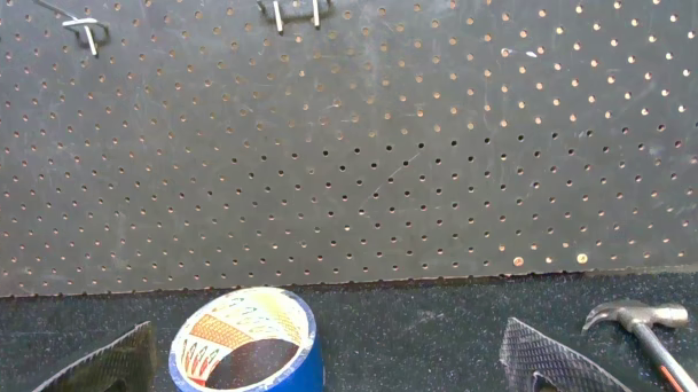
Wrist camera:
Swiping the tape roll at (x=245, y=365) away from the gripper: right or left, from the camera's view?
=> left
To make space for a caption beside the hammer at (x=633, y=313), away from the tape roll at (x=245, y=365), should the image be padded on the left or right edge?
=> right
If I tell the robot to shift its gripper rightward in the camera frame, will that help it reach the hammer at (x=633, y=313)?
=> yes
